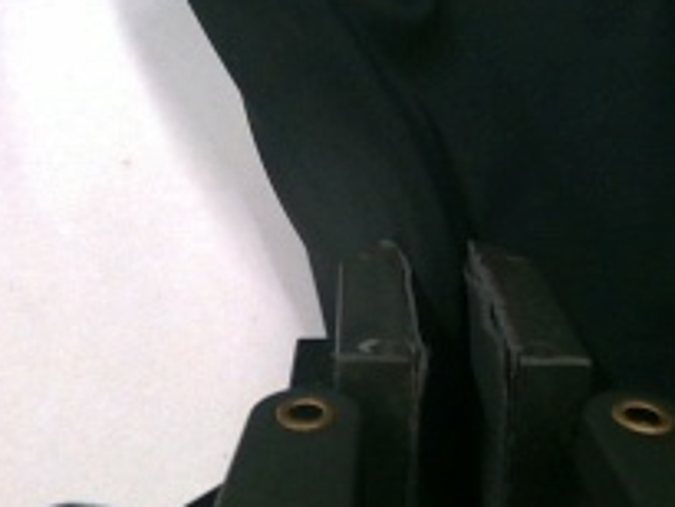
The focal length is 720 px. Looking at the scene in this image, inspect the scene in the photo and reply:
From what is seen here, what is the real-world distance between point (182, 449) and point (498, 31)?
3.59 inches

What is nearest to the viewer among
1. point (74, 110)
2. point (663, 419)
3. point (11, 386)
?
point (663, 419)

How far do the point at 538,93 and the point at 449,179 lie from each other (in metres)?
0.02

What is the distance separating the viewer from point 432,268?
100mm

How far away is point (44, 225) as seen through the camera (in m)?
0.14

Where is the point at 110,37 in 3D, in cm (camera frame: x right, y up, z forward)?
(-5.2, 4.9, 16.4)

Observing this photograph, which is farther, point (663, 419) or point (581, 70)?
point (581, 70)

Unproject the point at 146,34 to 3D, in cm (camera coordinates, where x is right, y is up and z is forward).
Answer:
(-4.3, 5.0, 16.4)

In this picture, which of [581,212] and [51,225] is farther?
[51,225]

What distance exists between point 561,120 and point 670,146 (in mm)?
17

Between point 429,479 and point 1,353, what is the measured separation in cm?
8.6

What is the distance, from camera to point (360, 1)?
0.13 m

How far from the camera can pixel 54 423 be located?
125 millimetres

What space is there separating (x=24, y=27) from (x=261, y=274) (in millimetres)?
86

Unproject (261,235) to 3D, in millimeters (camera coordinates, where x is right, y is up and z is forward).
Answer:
(-15, 4, 140)

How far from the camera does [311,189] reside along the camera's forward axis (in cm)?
11.7

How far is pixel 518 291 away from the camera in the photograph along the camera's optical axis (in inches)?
3.22

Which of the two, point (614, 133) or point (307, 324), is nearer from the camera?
point (614, 133)

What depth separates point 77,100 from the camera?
0.513 ft

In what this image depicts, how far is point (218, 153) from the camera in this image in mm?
149

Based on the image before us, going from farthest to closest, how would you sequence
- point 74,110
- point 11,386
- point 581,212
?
point 74,110, point 11,386, point 581,212

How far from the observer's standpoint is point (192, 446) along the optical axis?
122 millimetres

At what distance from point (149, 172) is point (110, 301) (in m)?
0.03
